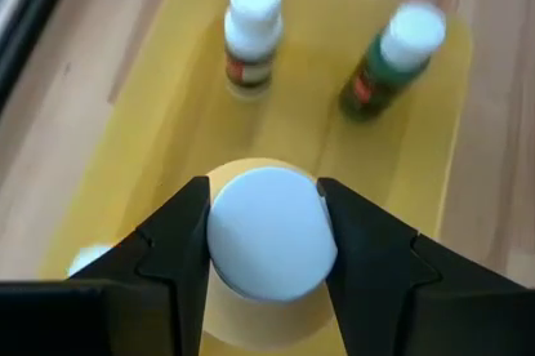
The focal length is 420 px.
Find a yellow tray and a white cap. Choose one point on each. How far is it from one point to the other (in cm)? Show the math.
Yellow tray: pixel (182, 128), depth ≈ 30.1 cm
White cap: pixel (414, 31), depth ≈ 20.9 cm
Gap across the image ≈ 13.5 cm
Depth gap = 30.1 - 20.9 = 9.2 cm
Straight-line distance = sqrt(gap across the image^2 + depth gap^2) = sqrt(13.5^2 + 9.2^2) = 16.3 cm
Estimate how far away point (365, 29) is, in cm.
28.8
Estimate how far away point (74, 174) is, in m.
0.290
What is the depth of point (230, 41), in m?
0.244
